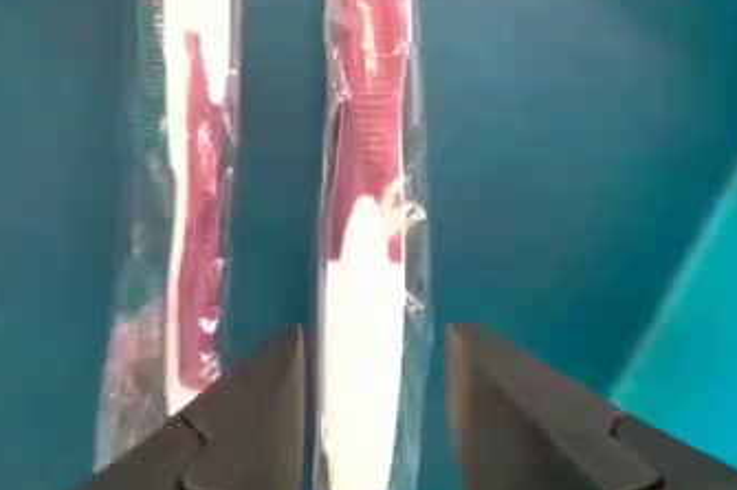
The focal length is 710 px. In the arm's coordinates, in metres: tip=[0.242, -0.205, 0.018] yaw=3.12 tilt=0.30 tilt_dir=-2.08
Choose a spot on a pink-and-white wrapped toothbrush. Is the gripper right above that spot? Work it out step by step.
Pink-and-white wrapped toothbrush: pixel (366, 161)
Going straight down, the gripper lands at: (371, 330)
Error right in the image ≈ -0.002 m
Error up in the image ≈ 0.028 m
Image right, in the arm's axes = (cos(yaw), sin(yaw)) = (cos(3.12), sin(3.12)) = (-1.000, 0.022)
Image up, in the arm's axes = (-sin(yaw), cos(yaw)) = (-0.022, -1.000)
Move = error right × image right + error up × image up = -0.002 × (-1.000, 0.022) + 0.028 × (-0.022, -1.000) = (0.001, -0.028) m
New position = tip + move = (0.242, -0.205) + (0.001, -0.028) = (0.243, -0.233) m
Distance to move = √(0.001² + (-0.028)²) = 0.028 m
Lined up (within 0.02 m)? 0.028 ≥ 0.02, so no
